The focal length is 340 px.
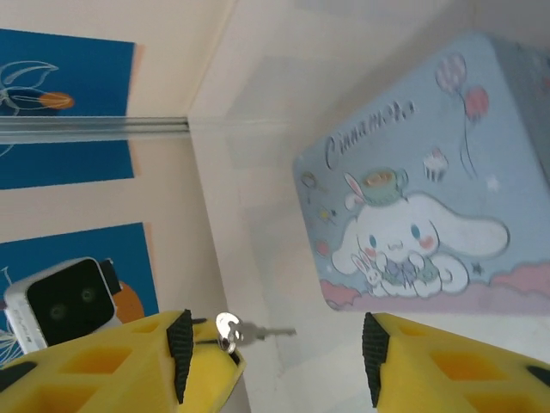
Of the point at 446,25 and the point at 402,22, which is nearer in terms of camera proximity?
the point at 446,25

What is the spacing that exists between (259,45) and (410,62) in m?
0.260

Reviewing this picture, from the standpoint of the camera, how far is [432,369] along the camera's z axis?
0.207 feet

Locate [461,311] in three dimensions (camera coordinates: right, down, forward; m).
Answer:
(0.096, 0.054, 0.171)

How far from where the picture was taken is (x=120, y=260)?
0.728 metres

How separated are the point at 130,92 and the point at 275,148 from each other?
0.419 meters

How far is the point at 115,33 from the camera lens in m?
0.544

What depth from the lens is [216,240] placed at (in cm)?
73.0

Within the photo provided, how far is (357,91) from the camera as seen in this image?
316 mm

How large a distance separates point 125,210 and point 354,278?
0.653 m

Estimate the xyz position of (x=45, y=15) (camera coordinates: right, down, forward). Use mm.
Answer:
(-329, -275, 483)

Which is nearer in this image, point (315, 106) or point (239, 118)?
point (315, 106)

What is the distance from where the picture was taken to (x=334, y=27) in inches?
13.00

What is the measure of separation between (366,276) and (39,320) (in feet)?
0.632

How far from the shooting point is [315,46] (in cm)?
35.9

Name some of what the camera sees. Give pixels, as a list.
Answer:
- key [251, 329]

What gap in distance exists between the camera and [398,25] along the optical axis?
0.874 ft

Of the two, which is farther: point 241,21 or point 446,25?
point 241,21
